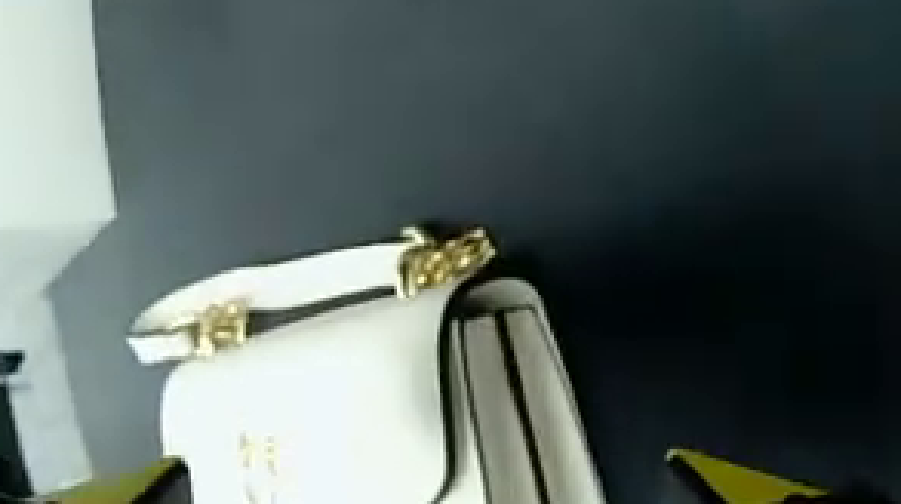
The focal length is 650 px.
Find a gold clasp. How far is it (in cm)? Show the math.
Location: (435, 259)
Edge pixels: (398, 262), (490, 262)
Apparent span = 490 − 398 = 92 px
Physical span ≈ 3.1 cm
Depth = focal length × physical span ÷ apparent span = 650 × 3.1 ÷ 92 = 21.9 cm
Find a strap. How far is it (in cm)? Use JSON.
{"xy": [201, 318], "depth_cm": 30.2}
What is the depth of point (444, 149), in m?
0.23
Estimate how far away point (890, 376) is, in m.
0.13
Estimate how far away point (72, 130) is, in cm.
44.8
